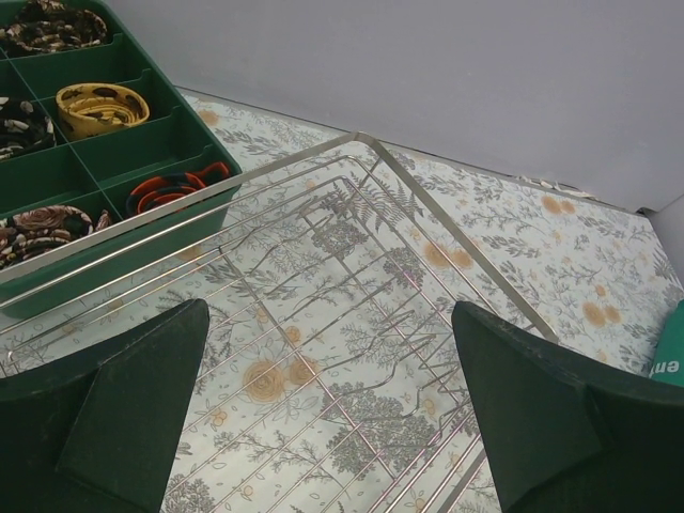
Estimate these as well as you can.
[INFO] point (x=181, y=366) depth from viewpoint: 0.13 m
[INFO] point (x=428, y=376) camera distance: 0.46 m
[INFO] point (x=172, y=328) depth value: 0.12 m
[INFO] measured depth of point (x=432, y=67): 0.56 m
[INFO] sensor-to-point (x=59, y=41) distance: 0.45 m
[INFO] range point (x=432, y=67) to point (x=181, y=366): 0.56 m
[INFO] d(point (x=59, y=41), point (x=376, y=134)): 0.42 m
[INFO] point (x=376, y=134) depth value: 0.66 m
